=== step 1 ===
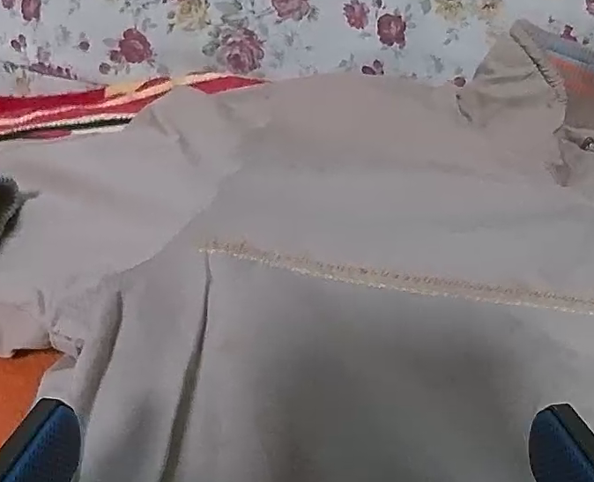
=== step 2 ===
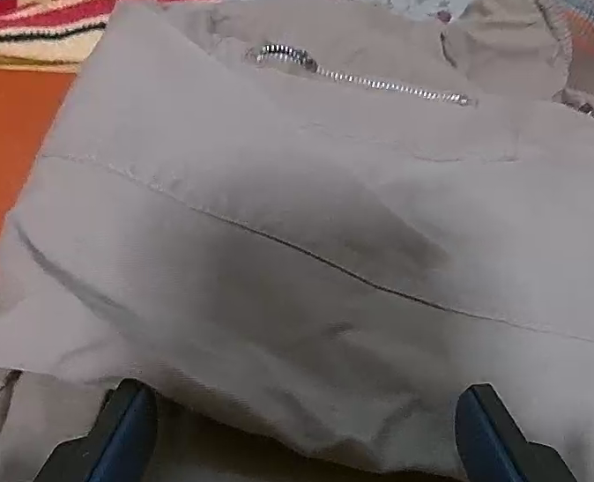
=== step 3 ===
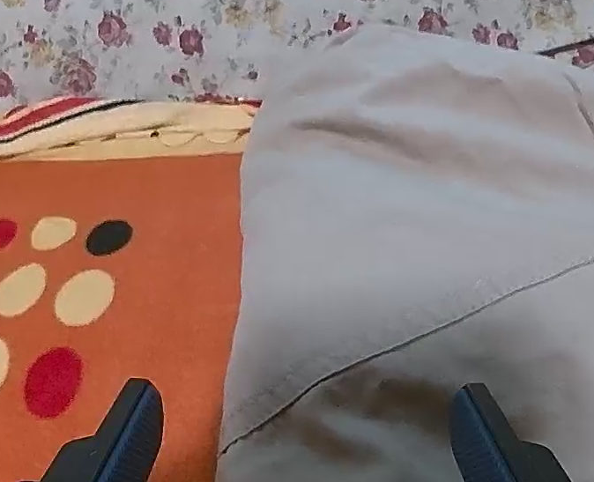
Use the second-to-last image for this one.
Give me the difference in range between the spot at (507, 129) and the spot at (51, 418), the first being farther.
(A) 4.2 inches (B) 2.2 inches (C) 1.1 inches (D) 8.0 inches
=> A
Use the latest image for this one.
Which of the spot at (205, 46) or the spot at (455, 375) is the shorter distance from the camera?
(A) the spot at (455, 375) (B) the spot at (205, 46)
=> A
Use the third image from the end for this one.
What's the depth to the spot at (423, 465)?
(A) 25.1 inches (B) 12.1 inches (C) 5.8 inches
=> C
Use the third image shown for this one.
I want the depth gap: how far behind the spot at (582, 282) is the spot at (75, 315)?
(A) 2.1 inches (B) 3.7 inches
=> B
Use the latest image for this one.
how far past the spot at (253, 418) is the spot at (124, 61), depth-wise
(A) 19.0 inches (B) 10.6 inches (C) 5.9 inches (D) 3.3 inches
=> B
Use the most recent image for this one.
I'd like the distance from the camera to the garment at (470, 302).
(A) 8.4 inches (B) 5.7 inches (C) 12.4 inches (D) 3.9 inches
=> B
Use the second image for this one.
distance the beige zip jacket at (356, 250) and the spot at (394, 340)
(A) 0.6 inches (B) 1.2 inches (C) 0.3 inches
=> B
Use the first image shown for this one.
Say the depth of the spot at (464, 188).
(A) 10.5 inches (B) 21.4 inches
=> A
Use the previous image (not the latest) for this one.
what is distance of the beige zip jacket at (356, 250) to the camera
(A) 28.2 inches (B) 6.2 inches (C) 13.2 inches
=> B
